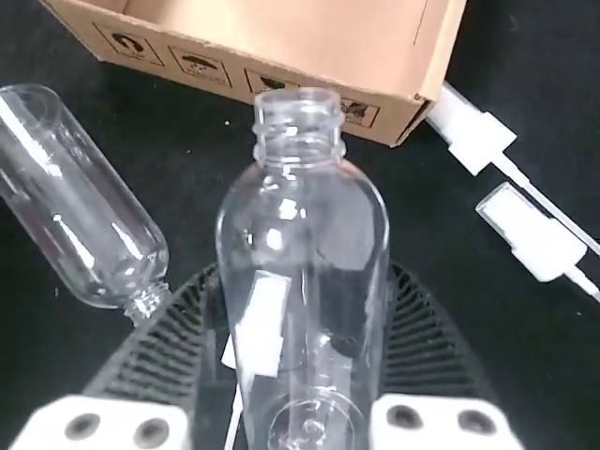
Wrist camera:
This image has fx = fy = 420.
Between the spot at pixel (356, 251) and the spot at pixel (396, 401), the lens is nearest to the spot at pixel (396, 401).
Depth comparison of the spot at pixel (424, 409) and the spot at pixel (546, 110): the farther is the spot at pixel (546, 110).
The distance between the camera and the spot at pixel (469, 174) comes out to 20 centimetres.
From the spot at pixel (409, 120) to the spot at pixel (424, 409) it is 12 centimetres.
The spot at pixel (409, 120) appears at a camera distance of 17 centimetres.
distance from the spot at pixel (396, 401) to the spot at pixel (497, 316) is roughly 13 centimetres
